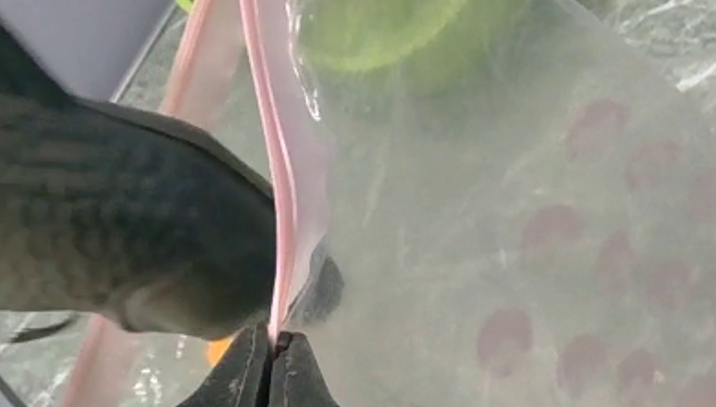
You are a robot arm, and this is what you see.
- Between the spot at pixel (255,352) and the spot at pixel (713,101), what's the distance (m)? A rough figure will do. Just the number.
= 0.40
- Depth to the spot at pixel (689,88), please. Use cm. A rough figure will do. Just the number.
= 46
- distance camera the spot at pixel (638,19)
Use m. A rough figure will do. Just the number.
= 0.50
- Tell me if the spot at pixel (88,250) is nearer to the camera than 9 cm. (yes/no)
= No
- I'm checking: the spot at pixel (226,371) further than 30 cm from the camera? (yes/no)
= No
